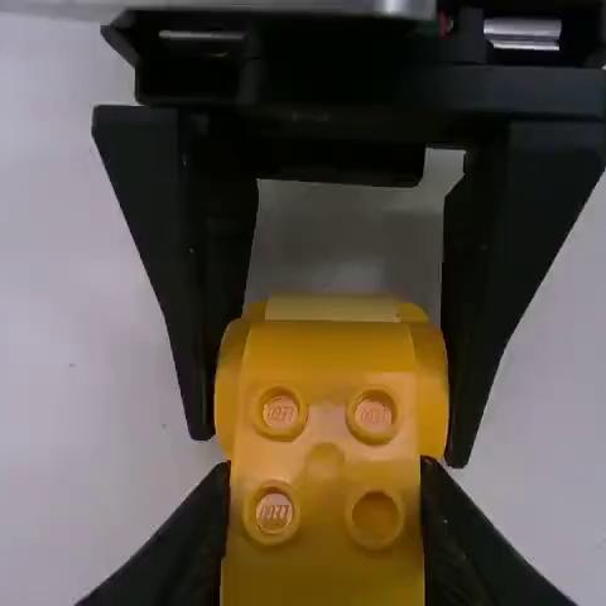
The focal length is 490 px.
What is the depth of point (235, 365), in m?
0.103
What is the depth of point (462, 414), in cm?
11.1
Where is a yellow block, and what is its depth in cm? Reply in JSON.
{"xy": [332, 404], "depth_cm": 8.6}
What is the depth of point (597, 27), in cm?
8.9
